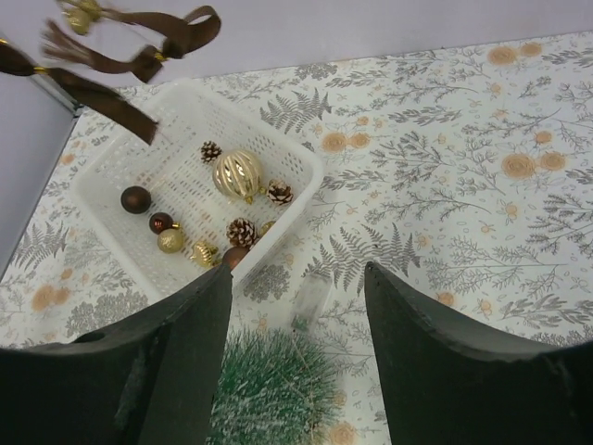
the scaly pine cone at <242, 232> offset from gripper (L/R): 7.8 centimetres to the left
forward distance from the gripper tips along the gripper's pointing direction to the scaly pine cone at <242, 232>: 24.0 centimetres
